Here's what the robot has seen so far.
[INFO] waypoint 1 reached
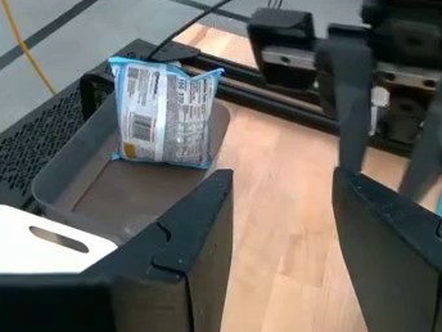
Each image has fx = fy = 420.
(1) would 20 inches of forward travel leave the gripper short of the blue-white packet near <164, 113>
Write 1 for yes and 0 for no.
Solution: 0
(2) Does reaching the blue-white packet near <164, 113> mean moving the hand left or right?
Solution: Left
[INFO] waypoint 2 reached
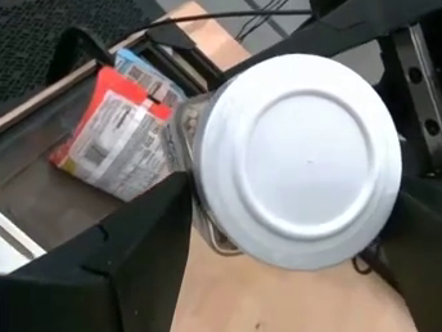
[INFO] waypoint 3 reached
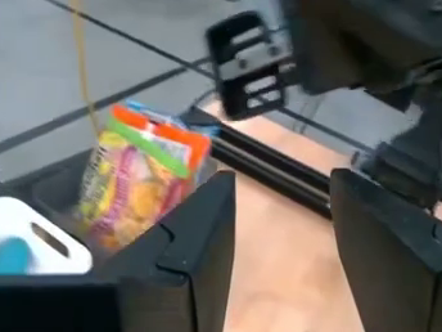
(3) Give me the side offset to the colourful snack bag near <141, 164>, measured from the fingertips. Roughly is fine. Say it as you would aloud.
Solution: Left five inches
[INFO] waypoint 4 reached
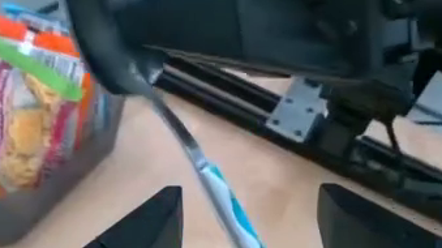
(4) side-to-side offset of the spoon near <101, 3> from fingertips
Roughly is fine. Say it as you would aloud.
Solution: Left two inches
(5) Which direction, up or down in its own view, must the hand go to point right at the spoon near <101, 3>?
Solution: Up
